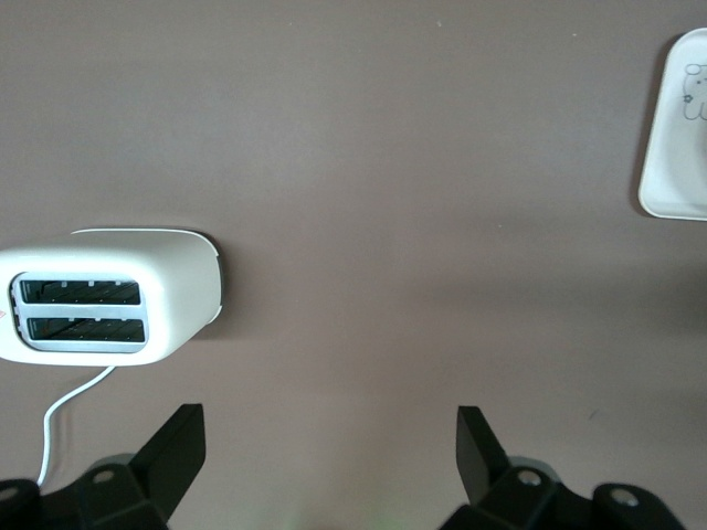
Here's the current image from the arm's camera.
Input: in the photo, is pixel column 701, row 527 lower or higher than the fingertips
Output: Pixel column 701, row 527 is lower in the photo.
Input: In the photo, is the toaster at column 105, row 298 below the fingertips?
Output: No.
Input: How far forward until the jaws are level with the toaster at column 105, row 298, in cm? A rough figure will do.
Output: Roughly 30 cm ahead of the tips.
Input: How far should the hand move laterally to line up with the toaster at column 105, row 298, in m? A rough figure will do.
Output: Looks like 0.26 m left.
